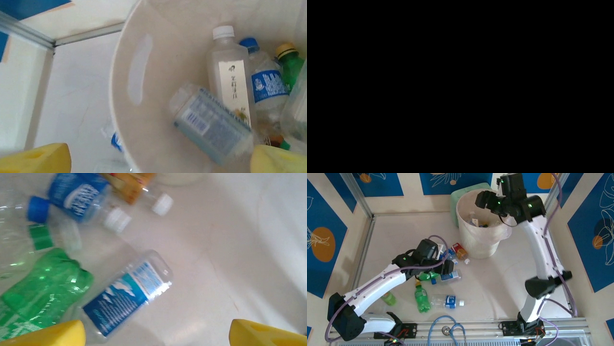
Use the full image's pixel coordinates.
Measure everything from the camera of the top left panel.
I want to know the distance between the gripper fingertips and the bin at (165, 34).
227 millimeters
